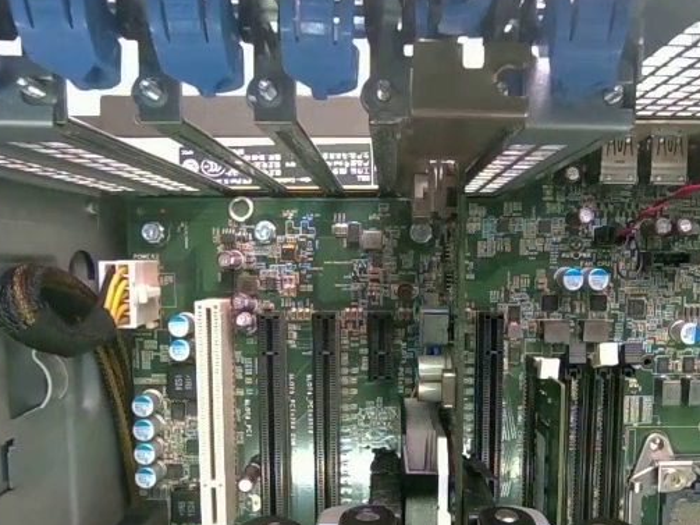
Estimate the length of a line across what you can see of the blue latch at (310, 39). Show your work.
True size: about 1.1 cm
Opposite edges: (282, 42), (352, 36)
Size in the image = sqrt((352 - 282)^2 + (42 - 36)^2) = 70 px
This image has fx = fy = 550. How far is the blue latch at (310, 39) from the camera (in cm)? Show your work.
Depth = focal length * true size / size in the image = 550 * 1.1 / 70 = 8.6 cm
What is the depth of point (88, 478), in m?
0.190
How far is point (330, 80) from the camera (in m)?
0.089
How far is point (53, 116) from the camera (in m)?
0.096
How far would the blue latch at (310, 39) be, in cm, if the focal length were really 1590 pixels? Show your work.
Depth = focal length * true size / size in the image = 1590 * 1.1 / 70 = 25.0 cm
